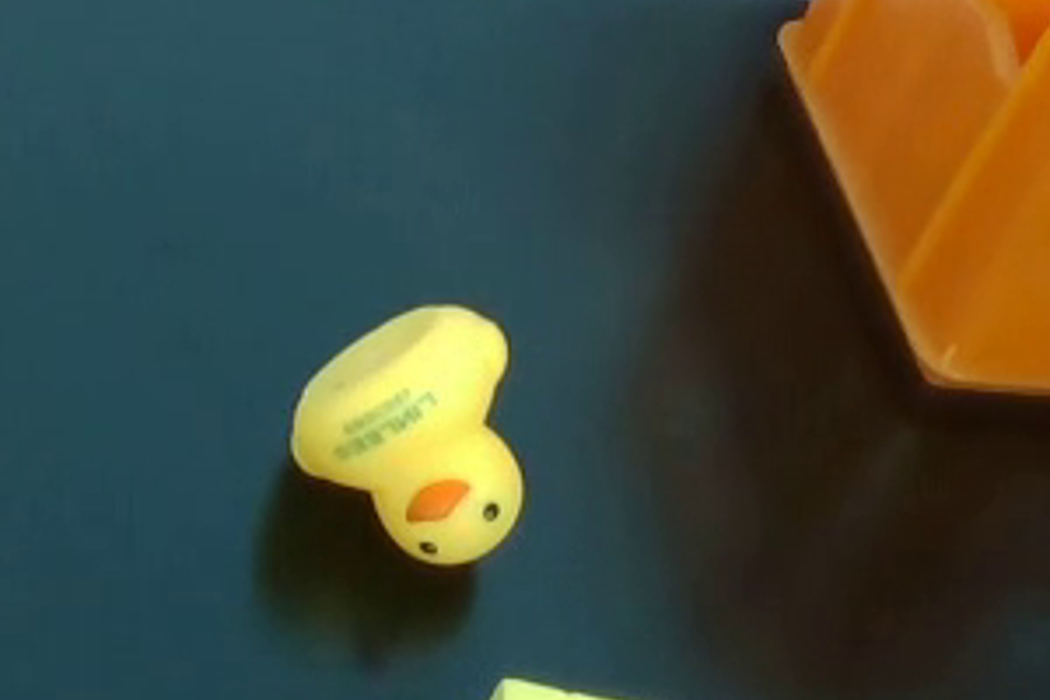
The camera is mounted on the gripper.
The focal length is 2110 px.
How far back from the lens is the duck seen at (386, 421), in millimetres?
421 millimetres
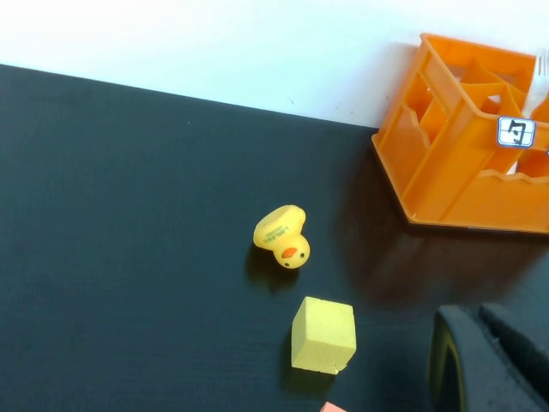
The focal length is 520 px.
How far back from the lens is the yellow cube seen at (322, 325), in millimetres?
364 millimetres
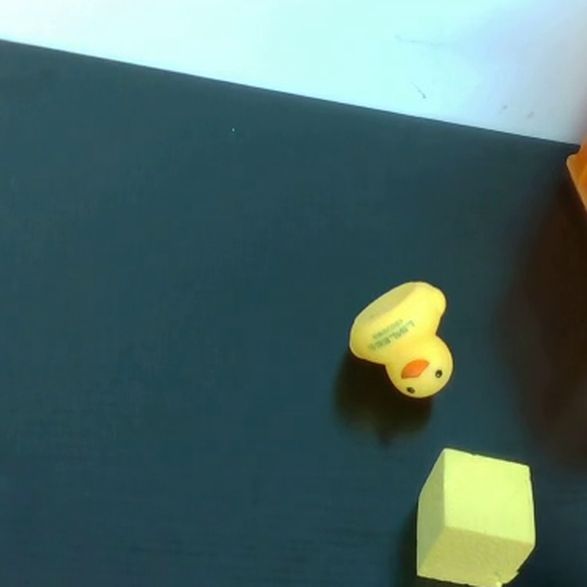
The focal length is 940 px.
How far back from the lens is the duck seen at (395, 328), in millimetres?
421 millimetres
